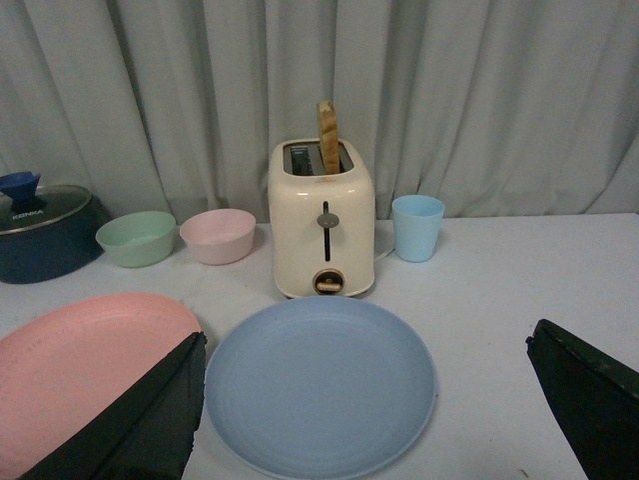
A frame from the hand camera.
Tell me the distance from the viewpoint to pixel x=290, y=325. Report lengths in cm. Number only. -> 47.7
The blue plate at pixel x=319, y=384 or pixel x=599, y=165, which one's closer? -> blue plate at pixel x=319, y=384
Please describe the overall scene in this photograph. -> The photograph shows kitchenware arranged on a white surface in front of pale grey curtains. Two plates lie towards the front, while a toaster holding a slice of bread, two small bowls, a cup and a lidded pot stand behind them. Dark gripper fingers intrude at the lower left and right edges.
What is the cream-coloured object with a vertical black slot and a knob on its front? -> It is a toaster.
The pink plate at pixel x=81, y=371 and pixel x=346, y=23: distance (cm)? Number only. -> 53.1
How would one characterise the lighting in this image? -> The lighting is soft and fairly even, with only faint shadows on the white surface.
